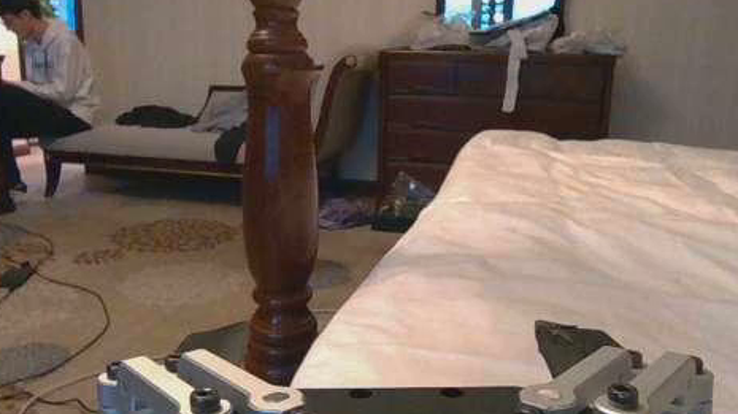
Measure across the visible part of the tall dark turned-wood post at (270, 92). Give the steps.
Physical size ≈ 7.5 cm
Edges: (249, 93), (310, 92)
Size in the image = √((310 − 249)² + (93 − 92)²) = 61 px
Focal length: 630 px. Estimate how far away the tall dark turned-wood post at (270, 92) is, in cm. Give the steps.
Depth = focal length × physical size ÷ size in the image = 630 × 7.5 ÷ 61 = 77.5 cm
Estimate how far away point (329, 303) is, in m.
2.191
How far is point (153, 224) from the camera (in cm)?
307.6
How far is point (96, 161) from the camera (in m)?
3.494
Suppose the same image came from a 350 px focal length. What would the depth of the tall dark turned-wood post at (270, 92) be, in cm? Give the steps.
Depth = focal length × physical size ÷ size in the image = 350 × 7.5 ÷ 61 = 43.0 cm
